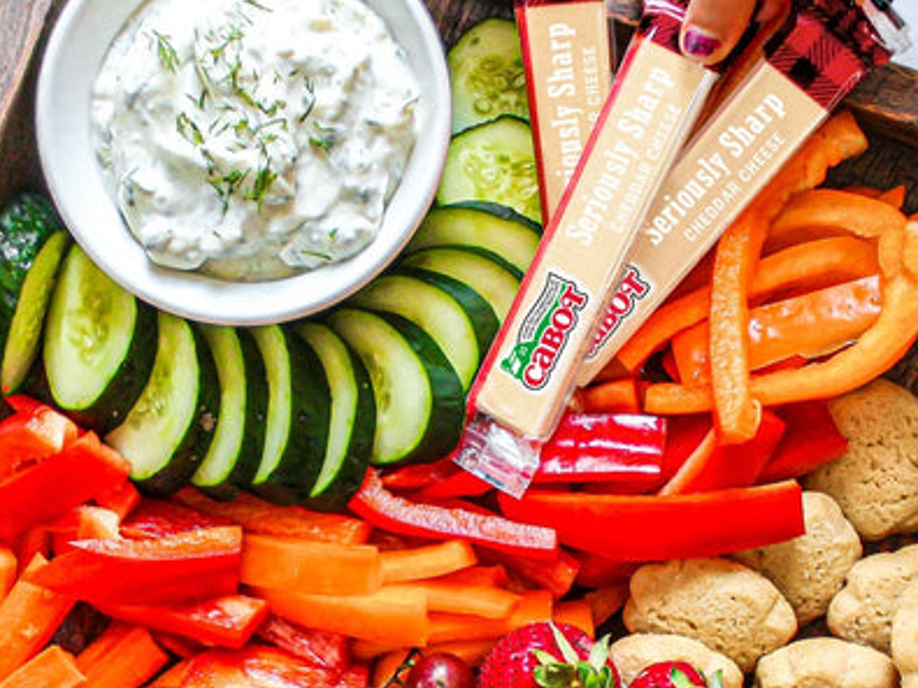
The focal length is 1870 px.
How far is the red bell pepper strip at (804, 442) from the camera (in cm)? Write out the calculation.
Edges: (827, 405), (762, 481)
Actual span ≈ 2.9 cm
Span in pixels = √((827 − 762)² + (481 − 405)²) = 100 px
Distance from the camera = focal length × actual span ÷ span in pixels = 1870 × 2.9 ÷ 100 = 54.2 cm
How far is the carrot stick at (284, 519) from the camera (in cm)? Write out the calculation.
Edges: (174, 498), (368, 538)
Actual span ≈ 5.8 cm
Span in pixels = √((368 − 174)² + (538 − 498)²) = 198 px
Distance from the camera = focal length × actual span ÷ span in pixels = 1870 × 5.8 ÷ 198 = 54.8 cm
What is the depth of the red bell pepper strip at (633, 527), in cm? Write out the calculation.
Edges: (503, 514), (803, 502)
Actual span ≈ 8.7 cm
Span in pixels = √((803 − 503)² + (514 − 502)²) = 300 px
Distance from the camera = focal length × actual span ÷ span in pixels = 1870 × 8.7 ÷ 300 = 54.2 cm
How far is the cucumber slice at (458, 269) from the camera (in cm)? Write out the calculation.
Edges: (416, 253), (510, 310)
Actual span ≈ 3.2 cm
Span in pixels = √((510 − 416)² + (310 − 253)²) = 110 px
Distance from the camera = focal length × actual span ÷ span in pixels = 1870 × 3.2 ÷ 110 = 54.4 cm
